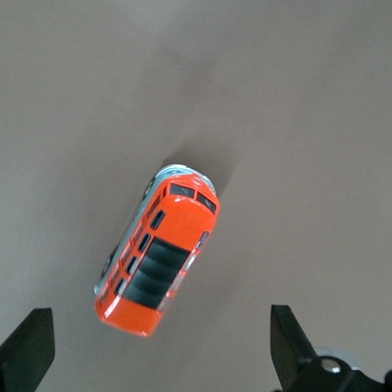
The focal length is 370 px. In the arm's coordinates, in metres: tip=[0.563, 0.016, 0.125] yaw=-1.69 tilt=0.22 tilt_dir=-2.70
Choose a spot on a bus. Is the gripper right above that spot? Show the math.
Bus: pixel (159, 251)
Going straight down, the gripper lands at: (157, 239)
Gap right in the picture ≈ 0.001 m
Gap up in the picture ≈ -0.009 m
Picture right, in the arm's axes = (cos(yaw), sin(yaw)) = (cos(-1.69), sin(-1.69)) = (-0.119, -0.993)
Picture up, in the arm's axes = (-sin(yaw), cos(yaw)) = (0.993, -0.119)
Move = gap right × picture right + gap up × picture up = 0.001 × (-0.119, -0.993) + (-0.009) × (0.993, -0.119) = (-0.009, 0.000) m
New position = tip + move = (0.563, 0.016) + (-0.009, 0.000) = (0.554, 0.016) m
Distance to move = √((-0.009)² + 0.000²) = 0.009 m
Lined up (within 0.02 m)? 0.009 < 0.02, so yes
